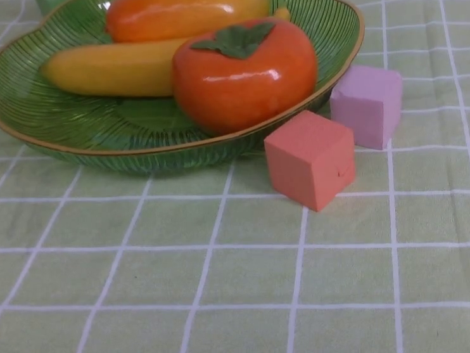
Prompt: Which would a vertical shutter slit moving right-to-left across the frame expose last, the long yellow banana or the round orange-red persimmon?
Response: The long yellow banana.

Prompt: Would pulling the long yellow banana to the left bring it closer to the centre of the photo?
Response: No.

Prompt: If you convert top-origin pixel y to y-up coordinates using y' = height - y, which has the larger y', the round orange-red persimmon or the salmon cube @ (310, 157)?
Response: The round orange-red persimmon.

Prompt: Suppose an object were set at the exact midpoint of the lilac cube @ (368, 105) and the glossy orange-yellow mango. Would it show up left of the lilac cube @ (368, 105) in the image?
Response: Yes.

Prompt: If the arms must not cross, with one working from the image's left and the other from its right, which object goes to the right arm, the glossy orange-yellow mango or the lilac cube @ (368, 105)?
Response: The lilac cube.

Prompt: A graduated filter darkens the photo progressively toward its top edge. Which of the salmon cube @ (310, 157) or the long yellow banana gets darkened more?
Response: The long yellow banana.

